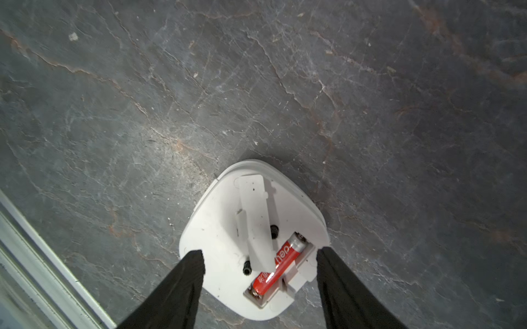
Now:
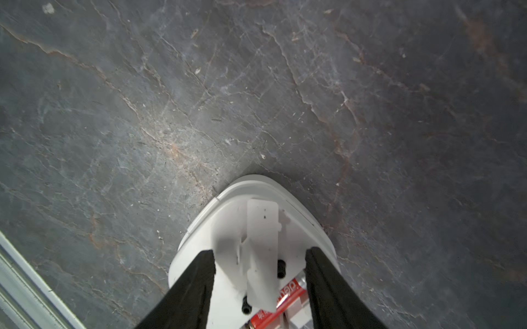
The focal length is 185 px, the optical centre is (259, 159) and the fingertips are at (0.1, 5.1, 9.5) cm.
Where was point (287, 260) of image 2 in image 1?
[279, 225]
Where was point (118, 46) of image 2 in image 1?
[129, 61]
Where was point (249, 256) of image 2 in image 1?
[246, 226]
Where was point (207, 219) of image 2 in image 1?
[208, 196]
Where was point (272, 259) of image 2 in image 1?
[265, 224]
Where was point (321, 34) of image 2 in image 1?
[297, 34]
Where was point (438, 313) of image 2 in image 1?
[432, 279]
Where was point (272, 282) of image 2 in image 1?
[268, 245]
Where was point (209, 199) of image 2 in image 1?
[211, 185]
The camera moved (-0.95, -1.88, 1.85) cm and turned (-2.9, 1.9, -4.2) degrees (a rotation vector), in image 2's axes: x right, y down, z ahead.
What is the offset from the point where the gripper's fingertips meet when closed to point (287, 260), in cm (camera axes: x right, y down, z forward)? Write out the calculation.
Same point in image 1: (279, 225)
Lens distortion: small
Corrected for the turn = (279, 225) rotated by (2.9, -1.9, 4.2) degrees = (268, 216)
Parallax in y = 216 − 260 = -44 px
Pixels from centre = 216 − 159 = 57 px
Depth = (focal length × move down − pixels from centre × move ahead) ÷ parallax = (185 × (-1.88) − 57 × 1.85) ÷ (-44) = (-347.8 − 105.45) ÷ (-44) = -453.25 ÷ (-44) = 10.3 cm
Right of the camera ≈ 1.6 cm
Down from the camera ≈ 5.3 cm
From the fingertips = (right, down, depth) − fingertips = (1.6, 5.3, 10.3) − (0.1, 5.1, 9.5) = (1.5, 0.2, 0.8) cm
Between the fingers? maybe
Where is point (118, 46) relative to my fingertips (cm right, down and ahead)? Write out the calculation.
Same point in image 1: (129, 61)
Lens distortion: small
Corrected for the turn = (129, 61) rotated by (2.9, -1.9, 4.2) degrees = (124, 36)
Parallax in y = 36 − 46 = -10 px
Pixels from centre = 36 − 159 = -123 px
Depth = (focal length × move down − pixels from centre × move ahead) ÷ parallax = (185 × (-1.88) − (-123) × 1.85) ÷ (-10) = (-347.8 − (-227.55)) ÷ (-10) = -120.25 ÷ (-10) = 12.0 cm
Right of the camera ≈ -9.2 cm
Down from the camera ≈ -6.9 cm
From the fingertips = (right, down, depth) − fingertips = (-9.2, -6.9, 12.0) − (0.1, 5.1, 9.5) = (-9.3, -12.0, 2.5) cm
Between the fingers? no
